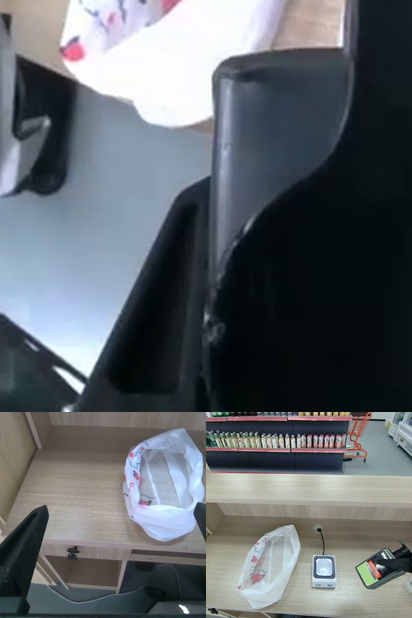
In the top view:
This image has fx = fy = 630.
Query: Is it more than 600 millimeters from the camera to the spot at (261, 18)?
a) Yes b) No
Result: b) No
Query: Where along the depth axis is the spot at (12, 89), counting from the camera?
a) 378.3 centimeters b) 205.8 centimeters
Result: b) 205.8 centimeters
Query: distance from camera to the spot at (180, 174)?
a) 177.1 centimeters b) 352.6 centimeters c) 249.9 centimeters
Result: a) 177.1 centimeters
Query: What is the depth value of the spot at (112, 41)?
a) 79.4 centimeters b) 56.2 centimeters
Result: b) 56.2 centimeters
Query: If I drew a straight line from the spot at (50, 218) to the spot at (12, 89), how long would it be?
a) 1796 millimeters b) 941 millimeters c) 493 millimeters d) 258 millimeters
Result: c) 493 millimeters
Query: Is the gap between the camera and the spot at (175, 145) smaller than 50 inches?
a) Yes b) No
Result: b) No
